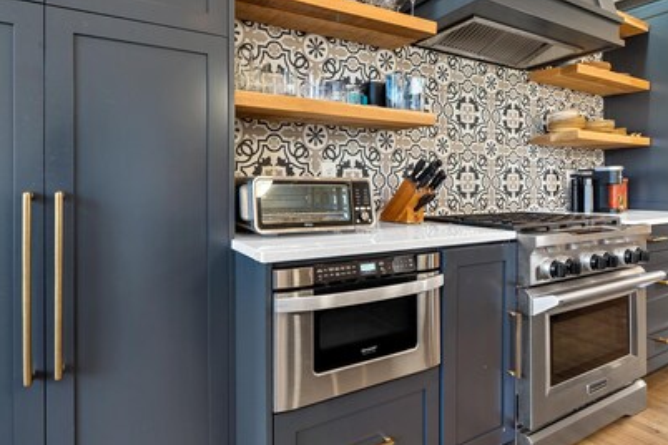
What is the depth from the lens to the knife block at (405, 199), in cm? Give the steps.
Edges: (379, 216), (423, 215)
Actual size parallel to the image plane ≈ 22.3 cm
Size in pixels = sqrt((423 - 379)^2 + (216 - 215)^2) = 44 px
Focal length ≈ 430 px
Depth = focal length * actual size / size in pixels = 430 * 22.3 / 44 = 217.9 cm
